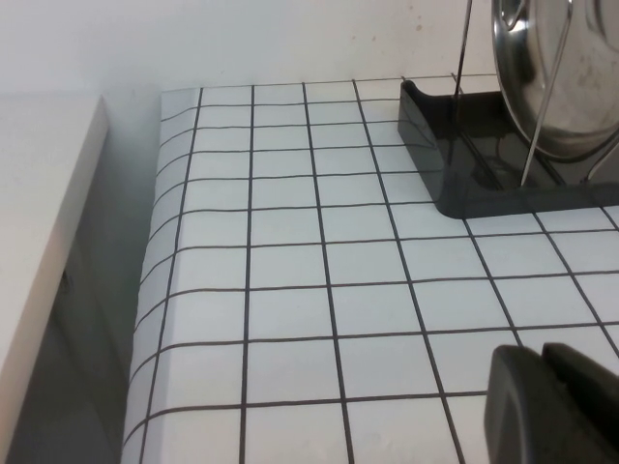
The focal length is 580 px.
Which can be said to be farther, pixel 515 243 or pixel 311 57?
pixel 311 57

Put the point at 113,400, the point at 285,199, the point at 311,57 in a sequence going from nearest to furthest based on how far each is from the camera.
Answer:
the point at 285,199
the point at 311,57
the point at 113,400

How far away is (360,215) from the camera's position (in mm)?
423

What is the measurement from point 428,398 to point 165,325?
0.157m

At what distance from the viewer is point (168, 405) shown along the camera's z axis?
0.303 m

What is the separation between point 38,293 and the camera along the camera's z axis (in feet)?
1.198

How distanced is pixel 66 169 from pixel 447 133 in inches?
12.75

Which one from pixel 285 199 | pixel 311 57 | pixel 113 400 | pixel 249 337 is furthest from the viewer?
pixel 113 400

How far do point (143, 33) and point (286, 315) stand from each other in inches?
13.05

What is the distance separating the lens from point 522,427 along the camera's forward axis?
0.270ft

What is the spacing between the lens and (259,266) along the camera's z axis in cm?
38.2

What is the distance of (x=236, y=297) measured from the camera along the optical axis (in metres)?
0.361

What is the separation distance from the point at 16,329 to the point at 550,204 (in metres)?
0.355

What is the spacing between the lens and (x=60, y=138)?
0.499m

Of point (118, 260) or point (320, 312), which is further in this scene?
point (118, 260)

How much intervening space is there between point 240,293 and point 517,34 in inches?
11.81

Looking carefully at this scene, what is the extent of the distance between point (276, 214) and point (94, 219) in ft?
1.057

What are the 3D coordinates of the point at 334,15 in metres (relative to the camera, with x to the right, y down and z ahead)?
(0.026, -0.209, 0.548)

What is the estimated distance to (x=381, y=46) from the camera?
0.572 m

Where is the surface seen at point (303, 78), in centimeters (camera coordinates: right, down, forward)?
(-0.3, -16.1, 58.4)

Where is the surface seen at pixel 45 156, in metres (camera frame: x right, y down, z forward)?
(-0.211, -0.068, 0.477)

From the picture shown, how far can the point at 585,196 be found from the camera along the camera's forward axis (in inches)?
16.36

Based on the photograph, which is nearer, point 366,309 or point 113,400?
point 366,309
